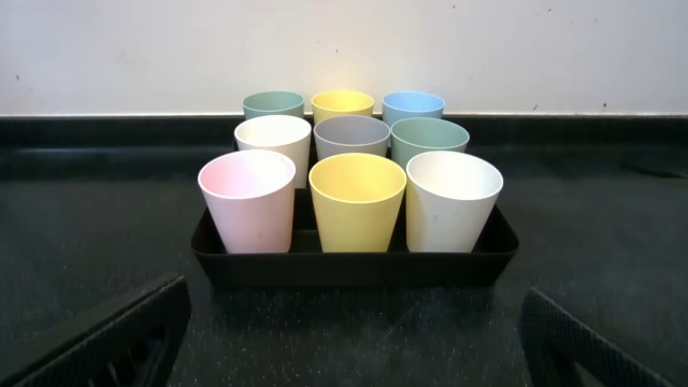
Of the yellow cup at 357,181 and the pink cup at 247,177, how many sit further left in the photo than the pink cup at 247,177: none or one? none
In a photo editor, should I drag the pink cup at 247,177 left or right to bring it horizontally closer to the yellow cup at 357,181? right
